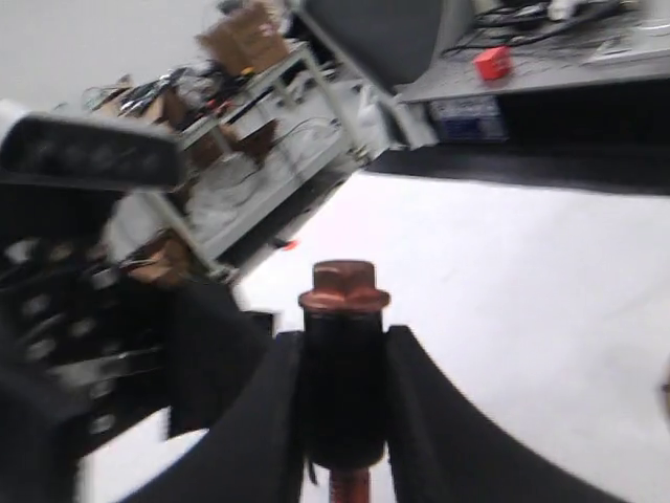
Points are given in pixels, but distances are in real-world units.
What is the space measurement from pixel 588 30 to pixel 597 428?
45.1 cm

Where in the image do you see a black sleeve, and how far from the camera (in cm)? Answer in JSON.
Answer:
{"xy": [340, 399], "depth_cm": 10.7}

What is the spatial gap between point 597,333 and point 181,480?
375 mm

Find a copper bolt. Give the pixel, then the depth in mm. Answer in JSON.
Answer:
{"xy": [342, 280], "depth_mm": 108}

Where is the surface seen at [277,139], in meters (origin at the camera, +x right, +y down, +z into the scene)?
(-0.304, -0.449, 2.576)

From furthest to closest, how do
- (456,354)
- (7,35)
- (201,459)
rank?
(7,35) > (456,354) > (201,459)

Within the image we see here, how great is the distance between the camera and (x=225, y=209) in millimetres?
2561

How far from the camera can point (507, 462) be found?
7.2cm

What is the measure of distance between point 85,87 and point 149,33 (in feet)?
1.592

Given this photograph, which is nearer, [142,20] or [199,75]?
[199,75]

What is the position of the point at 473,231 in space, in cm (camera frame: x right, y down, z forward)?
(14.2, 0.2, 54.1)

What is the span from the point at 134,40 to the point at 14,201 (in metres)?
3.206

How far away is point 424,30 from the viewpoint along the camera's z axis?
3.501ft

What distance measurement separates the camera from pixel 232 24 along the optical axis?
6.920 ft

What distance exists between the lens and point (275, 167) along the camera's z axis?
2.598m

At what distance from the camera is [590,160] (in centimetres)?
52.6

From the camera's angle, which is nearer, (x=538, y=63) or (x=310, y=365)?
(x=310, y=365)

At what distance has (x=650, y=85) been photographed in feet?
1.568

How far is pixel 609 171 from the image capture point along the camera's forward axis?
50.0 cm
